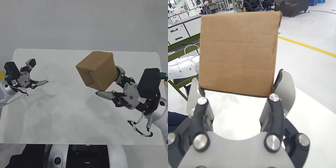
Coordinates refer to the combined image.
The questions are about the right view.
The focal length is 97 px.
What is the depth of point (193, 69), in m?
0.516
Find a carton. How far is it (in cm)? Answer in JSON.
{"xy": [238, 53], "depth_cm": 9.1}
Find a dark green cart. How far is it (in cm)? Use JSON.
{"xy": [174, 53], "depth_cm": 90.5}
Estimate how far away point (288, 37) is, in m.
2.066
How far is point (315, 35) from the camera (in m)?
1.908
